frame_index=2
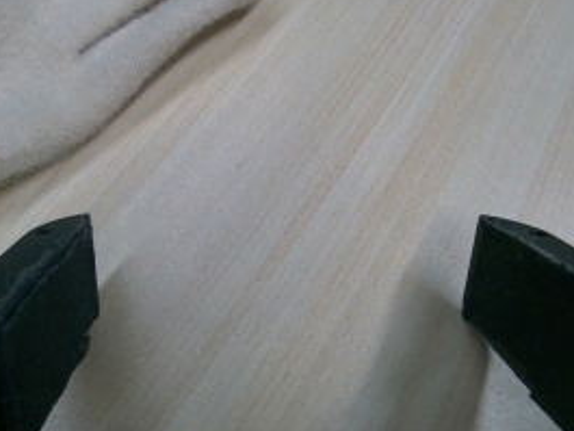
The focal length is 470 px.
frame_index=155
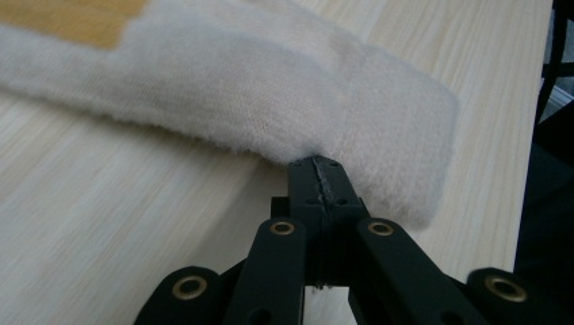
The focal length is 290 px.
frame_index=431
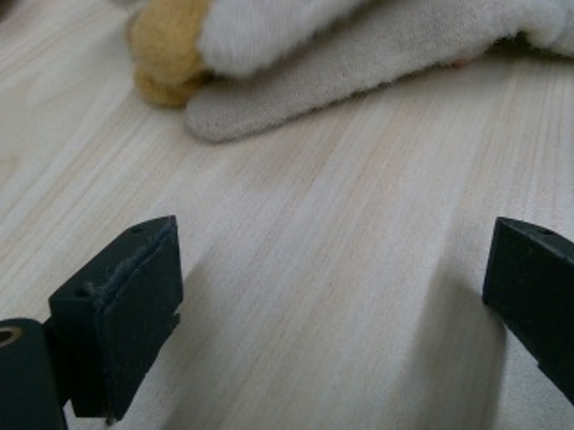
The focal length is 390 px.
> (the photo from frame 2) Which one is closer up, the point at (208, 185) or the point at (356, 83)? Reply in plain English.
The point at (208, 185) is nearer.
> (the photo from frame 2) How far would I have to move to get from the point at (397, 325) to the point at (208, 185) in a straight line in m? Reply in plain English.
Estimated: 0.055 metres.
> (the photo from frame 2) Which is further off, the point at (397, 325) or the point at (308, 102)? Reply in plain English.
The point at (308, 102), it's more distant.
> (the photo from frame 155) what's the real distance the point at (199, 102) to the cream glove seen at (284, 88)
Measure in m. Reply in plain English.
0.034 metres or so.
